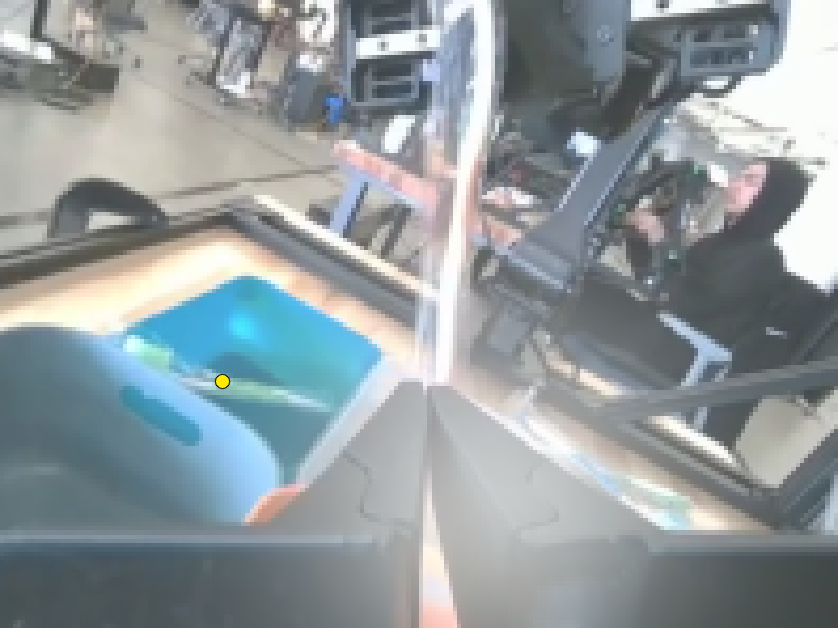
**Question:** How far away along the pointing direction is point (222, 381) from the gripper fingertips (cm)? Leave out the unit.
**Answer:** 21.9

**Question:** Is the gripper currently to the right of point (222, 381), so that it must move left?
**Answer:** Yes

